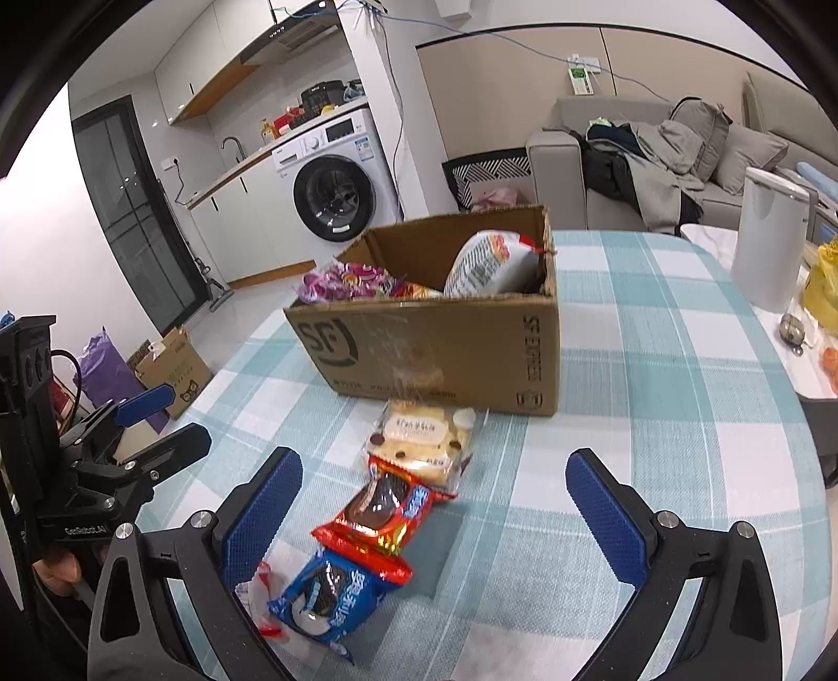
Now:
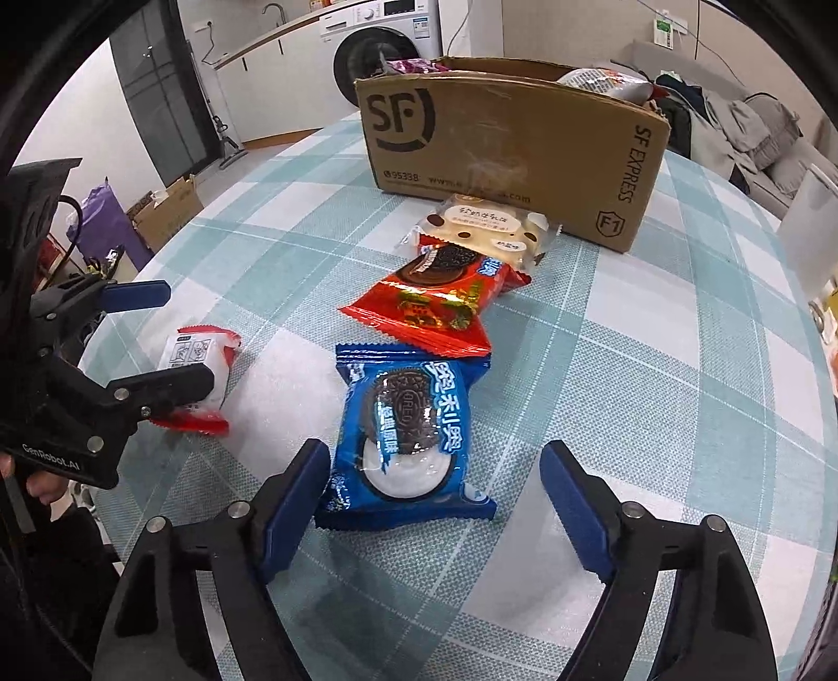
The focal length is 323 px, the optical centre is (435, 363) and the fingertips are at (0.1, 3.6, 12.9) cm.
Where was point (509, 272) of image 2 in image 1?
[434, 498]
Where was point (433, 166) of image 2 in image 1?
[369, 377]
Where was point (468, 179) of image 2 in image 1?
[400, 385]
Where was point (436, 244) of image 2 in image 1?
[378, 467]
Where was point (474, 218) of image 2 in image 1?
[408, 431]
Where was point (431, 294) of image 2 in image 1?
[367, 538]
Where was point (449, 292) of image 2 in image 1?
[379, 539]
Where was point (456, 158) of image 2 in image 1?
[384, 370]
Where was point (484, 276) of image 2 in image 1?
[407, 519]
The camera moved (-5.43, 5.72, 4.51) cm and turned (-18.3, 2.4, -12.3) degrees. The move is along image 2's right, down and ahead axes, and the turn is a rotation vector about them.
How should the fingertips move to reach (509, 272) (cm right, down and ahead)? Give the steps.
In image 1: (434, 498)
Lens distortion: too large to triangulate
Estimated depth ≈ 14.2 cm
Right of the camera ≈ 3.4 cm
Down from the camera ≈ -4.2 cm
From the fingertips = (right, down, depth) - fingertips = (3.4, -4.2, 14.2) - (0.1, 3.6, 12.9) = (3.3, -7.8, 1.3) cm
Between the fingers? no
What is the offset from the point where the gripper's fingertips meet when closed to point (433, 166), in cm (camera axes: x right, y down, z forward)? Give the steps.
In image 1: (369, 377)
Lens distortion: too large to triangulate
Estimated depth ≈ 19.4 cm
Right of the camera ≈ -0.1 cm
Down from the camera ≈ -13.6 cm
From the fingertips = (right, down, depth) - fingertips = (-0.1, -13.6, 19.4) - (0.1, 3.6, 12.9) = (-0.2, -17.2, 6.5) cm
Between the fingers? no
